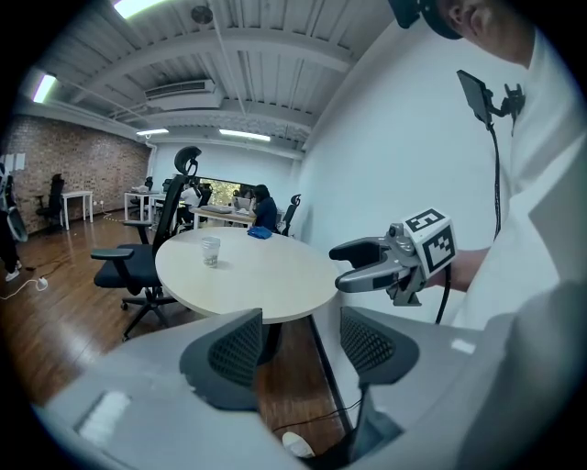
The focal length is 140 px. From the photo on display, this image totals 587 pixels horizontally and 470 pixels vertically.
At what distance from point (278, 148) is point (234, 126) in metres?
1.352

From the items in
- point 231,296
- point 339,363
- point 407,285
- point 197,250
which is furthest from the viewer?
point 339,363

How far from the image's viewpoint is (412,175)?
45.5cm

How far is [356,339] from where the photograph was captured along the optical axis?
69 millimetres

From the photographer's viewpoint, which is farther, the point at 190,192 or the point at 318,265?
the point at 190,192

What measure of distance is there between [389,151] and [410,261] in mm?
742

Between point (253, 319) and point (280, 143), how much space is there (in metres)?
4.236

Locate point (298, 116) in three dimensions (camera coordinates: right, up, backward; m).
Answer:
(0.057, 2.276, -2.118)

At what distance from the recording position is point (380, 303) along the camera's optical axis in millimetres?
530

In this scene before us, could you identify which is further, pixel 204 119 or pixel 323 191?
pixel 204 119

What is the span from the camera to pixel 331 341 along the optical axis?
2.644 feet

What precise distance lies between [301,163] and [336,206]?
9.444 feet

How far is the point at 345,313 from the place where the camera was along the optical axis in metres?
0.086

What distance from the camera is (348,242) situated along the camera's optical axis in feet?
0.844

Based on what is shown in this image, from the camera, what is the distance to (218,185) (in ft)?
11.909

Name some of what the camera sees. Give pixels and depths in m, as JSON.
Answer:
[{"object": "cup", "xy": [210, 251], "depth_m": 0.467}]

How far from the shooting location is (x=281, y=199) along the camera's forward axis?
3.918 metres

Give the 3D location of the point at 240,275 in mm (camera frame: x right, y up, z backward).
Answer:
(-205, -146, -488)
